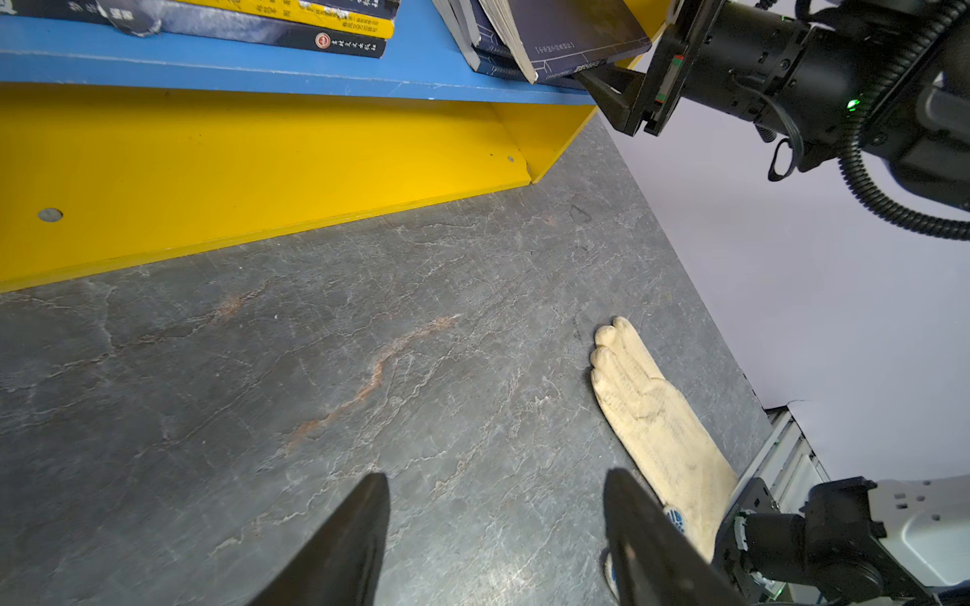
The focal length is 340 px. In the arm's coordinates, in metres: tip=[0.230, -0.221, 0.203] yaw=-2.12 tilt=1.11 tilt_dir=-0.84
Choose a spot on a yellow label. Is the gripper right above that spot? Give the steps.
Yellow label: at (351, 19)
Where the gripper would land: (349, 517)
Gap right in the picture ~ -0.077 m
Gap up in the picture ~ 0.211 m
Picture right, in the arm's axes = (cos(yaw), sin(yaw)) = (cos(-2.12), sin(-2.12)) = (-0.522, -0.853)
Picture up, in the arm's axes = (-sin(yaw), cos(yaw)) = (0.853, -0.522)
Move = gap right * picture right + gap up * picture up = -0.077 * (-0.522, -0.853) + 0.211 * (0.853, -0.522) = (0.220, -0.044) m
Target = tip + move = (0.230, -0.221) + (0.220, -0.044) = (0.450, -0.265) m
Distance to move = sqrt(0.220**2 + (-0.044)**2) = 0.224 m
Lined up (within 0.02 m)? 0.224 >= 0.02, so no
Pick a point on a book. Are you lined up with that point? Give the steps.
Book: at (561, 36)
Where the gripper would land: (349, 517)
Gap right in the picture ~ 0.062 m
Gap up in the picture ~ 0.312 m
Picture right, in the arm's axes = (cos(yaw), sin(yaw)) = (cos(-2.12), sin(-2.12)) = (-0.522, -0.853)
Picture up, in the arm's axes = (-sin(yaw), cos(yaw)) = (0.853, -0.522)
Move = gap right * picture right + gap up * picture up = 0.062 * (-0.522, -0.853) + 0.312 * (0.853, -0.522) = (0.234, -0.216) m
Target = tip + move = (0.230, -0.221) + (0.234, -0.216) = (0.464, -0.437) m
Distance to move = sqrt(0.234**2 + (-0.216)**2) = 0.318 m
Lined up (within 0.02 m)? 0.318 >= 0.02, so no
